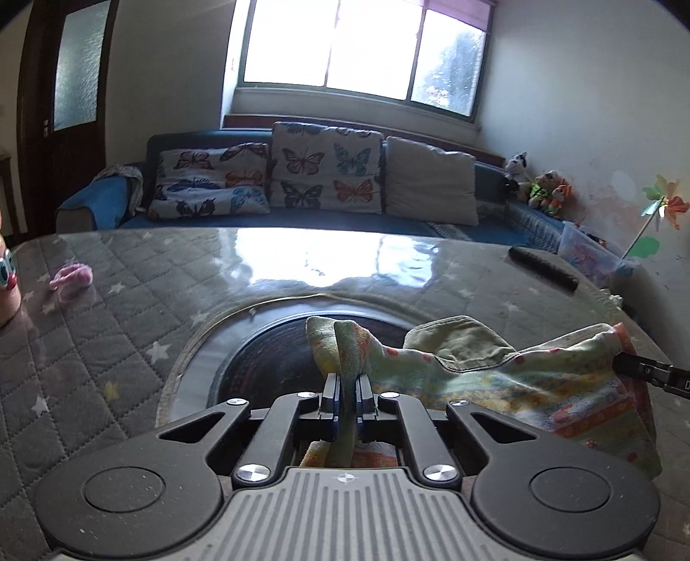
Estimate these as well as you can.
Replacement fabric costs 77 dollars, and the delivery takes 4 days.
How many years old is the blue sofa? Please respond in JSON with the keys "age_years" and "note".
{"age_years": null, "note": "The age of the sofa cannot be determined from the photo."}

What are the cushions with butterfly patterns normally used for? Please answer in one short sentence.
They are normally used to support a person's back or to add comfort when sitting.

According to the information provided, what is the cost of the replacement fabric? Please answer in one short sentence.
The replacement fabric costs 77 dollars.

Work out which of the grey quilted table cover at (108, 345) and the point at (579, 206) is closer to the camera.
The grey quilted table cover at (108, 345) is in front.

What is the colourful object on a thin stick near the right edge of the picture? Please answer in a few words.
A toy pinwheel.

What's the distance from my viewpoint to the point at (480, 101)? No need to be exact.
Close to 232 cm.

